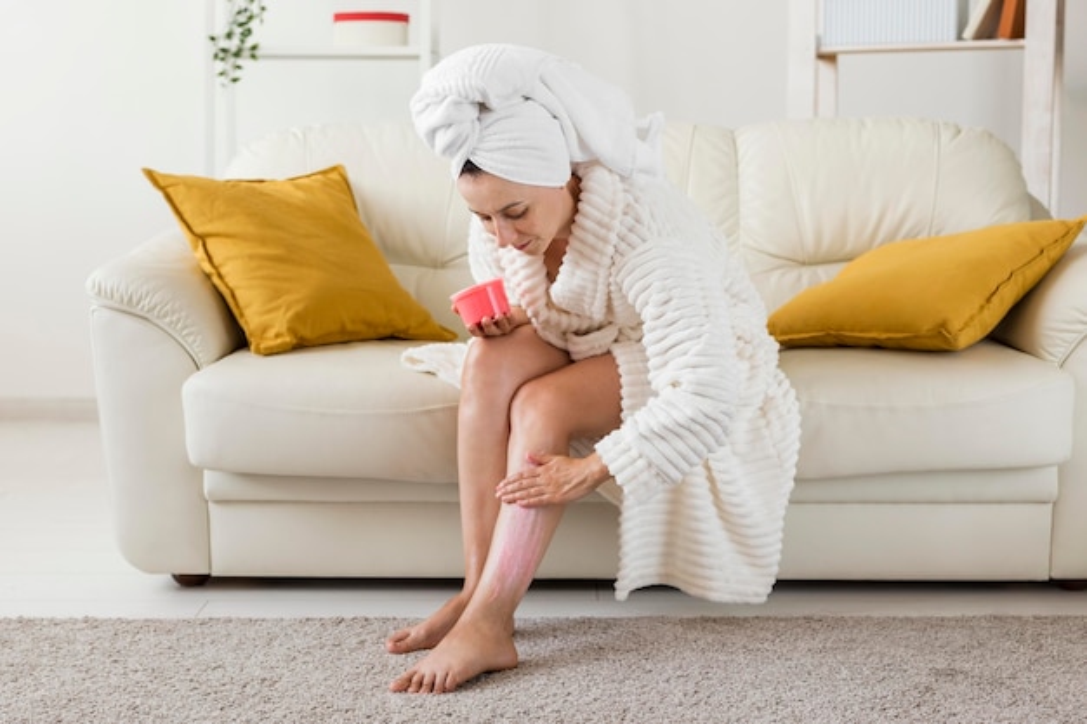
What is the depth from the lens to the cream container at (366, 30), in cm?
376.8
